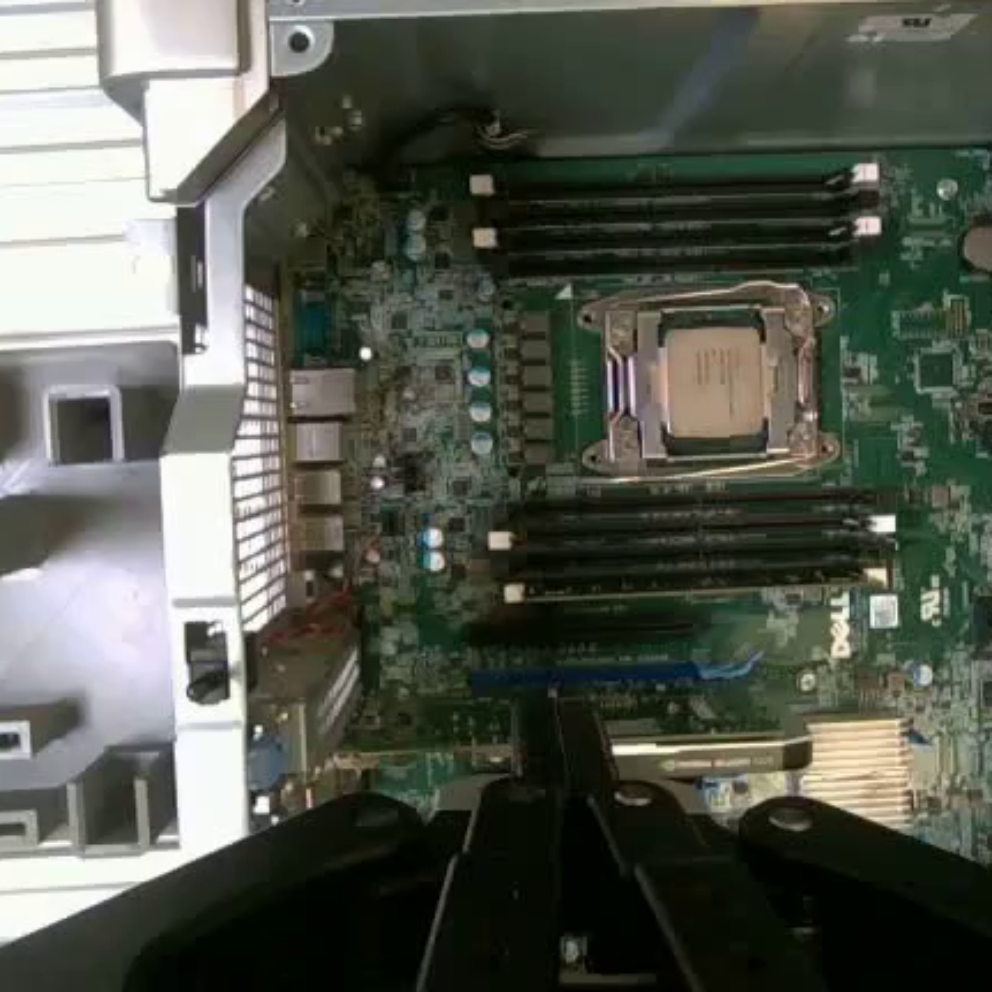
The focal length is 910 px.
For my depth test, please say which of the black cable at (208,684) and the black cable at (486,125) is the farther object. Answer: the black cable at (486,125)
